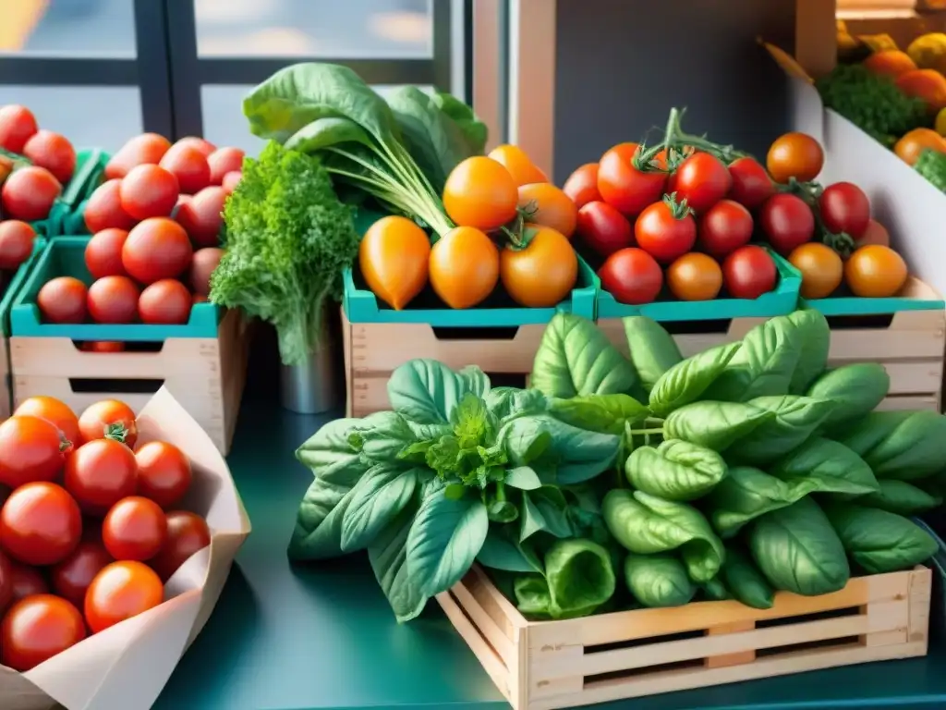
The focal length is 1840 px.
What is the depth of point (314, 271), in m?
1.803
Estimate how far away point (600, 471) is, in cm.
148.3
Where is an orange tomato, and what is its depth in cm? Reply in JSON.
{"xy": [394, 260], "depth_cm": 174.5}
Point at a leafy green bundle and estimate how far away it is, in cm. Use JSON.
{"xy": [285, 246], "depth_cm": 175.7}
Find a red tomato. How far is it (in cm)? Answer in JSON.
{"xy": [101, 474], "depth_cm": 151.2}
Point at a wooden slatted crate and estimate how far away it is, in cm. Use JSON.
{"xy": [142, 375], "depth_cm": 178.8}
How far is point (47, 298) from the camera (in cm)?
178.9
